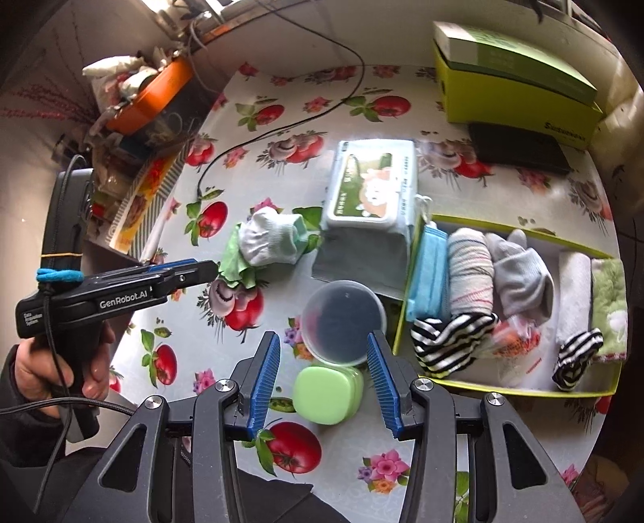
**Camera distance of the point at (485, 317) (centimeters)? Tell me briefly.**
Looks like 17.0 cm.

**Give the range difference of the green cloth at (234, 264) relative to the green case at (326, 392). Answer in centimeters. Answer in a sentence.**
The gap is 13.5 cm.

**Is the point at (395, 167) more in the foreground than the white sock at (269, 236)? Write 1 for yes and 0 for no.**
1

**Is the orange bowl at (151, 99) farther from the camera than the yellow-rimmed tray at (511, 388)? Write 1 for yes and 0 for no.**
1

